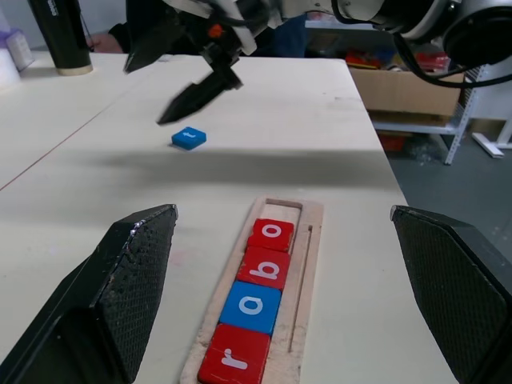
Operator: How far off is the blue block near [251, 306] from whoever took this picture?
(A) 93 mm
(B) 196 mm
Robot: (B) 196 mm
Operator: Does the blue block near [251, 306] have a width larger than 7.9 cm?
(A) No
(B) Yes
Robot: (A) No
